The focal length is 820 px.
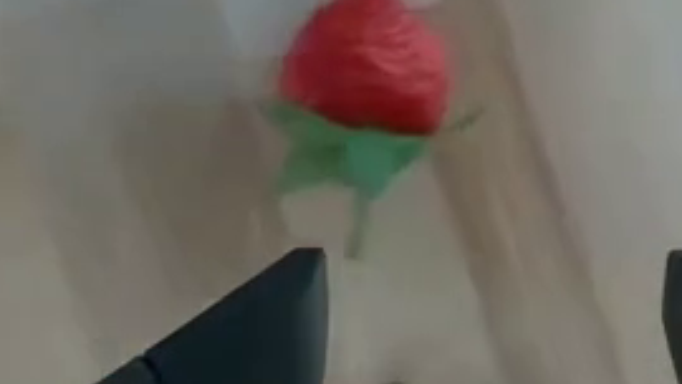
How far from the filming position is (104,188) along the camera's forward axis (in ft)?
0.544

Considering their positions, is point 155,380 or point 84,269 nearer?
point 155,380

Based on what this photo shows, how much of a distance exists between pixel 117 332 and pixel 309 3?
0.075m

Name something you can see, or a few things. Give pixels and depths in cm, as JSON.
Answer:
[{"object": "lone strawberry", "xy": [370, 64], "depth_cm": 13.9}]

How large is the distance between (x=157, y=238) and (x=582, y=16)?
98mm

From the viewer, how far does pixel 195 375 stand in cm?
7.3

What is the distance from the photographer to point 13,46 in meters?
0.162

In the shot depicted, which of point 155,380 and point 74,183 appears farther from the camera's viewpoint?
point 74,183

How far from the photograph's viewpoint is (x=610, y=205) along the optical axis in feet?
0.572

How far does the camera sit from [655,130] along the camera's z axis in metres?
0.173

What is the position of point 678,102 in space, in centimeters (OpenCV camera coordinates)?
(7.4, -2.0, 17.3)

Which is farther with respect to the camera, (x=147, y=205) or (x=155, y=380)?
(x=147, y=205)

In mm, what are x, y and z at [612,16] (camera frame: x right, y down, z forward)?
(58, -38, 170)

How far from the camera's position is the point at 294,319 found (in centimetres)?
8.7

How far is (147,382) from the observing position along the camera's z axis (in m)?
0.072

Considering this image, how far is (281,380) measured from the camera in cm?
8.3

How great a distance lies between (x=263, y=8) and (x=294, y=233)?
0.045 metres
